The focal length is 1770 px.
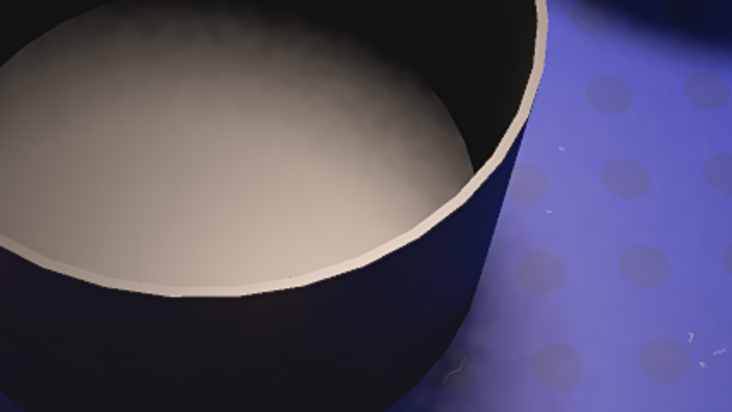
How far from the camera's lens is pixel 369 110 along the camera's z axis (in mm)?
631

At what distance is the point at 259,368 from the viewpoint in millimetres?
501

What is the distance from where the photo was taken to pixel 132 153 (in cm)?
61.4

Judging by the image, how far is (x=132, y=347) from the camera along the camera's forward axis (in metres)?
0.49

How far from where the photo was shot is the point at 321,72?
0.64m

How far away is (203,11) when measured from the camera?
2.132ft

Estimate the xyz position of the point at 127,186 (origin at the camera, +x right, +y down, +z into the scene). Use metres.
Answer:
(-0.082, -0.007, 0.607)

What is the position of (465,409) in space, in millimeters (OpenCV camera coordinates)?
(32, 66, 575)

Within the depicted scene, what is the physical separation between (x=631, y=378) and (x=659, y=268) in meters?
0.04

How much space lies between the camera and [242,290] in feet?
1.51

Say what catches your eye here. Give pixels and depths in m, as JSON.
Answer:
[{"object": "pot", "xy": [201, 103], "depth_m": 0.628}]

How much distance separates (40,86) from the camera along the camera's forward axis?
627 millimetres
